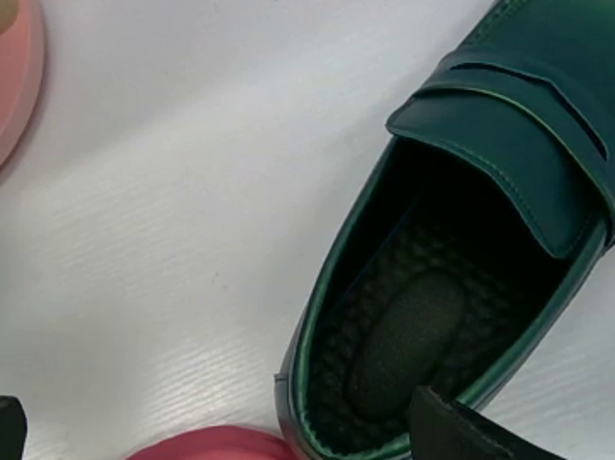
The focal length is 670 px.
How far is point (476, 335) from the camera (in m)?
0.270
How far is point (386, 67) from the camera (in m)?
0.328
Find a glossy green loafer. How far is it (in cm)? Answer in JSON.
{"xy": [527, 155], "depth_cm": 22.6}
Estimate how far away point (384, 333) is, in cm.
27.8
